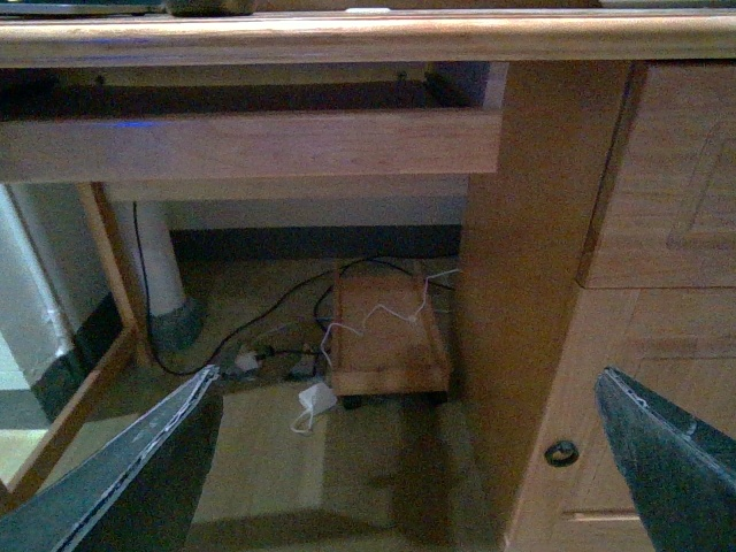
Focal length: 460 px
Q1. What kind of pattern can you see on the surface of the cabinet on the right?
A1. The cabinet's surface has a wood-grain pattern.

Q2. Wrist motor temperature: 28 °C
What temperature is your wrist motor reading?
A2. My wrist motor is reading 28 °C.

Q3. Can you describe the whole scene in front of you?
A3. I'm looking at the space under a wooden desk, with a pull-out shelf below the desktop and a cabinet on the right. On the floor there is a low wooden stand, with black and white cables and a white charger-like block around it. Two dark gripper fingers show at the lower left and right edges of the view.

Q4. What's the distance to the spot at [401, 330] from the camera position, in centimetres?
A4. Around 106.7 cm.

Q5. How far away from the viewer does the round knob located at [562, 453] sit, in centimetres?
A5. Around 55.5 cm.

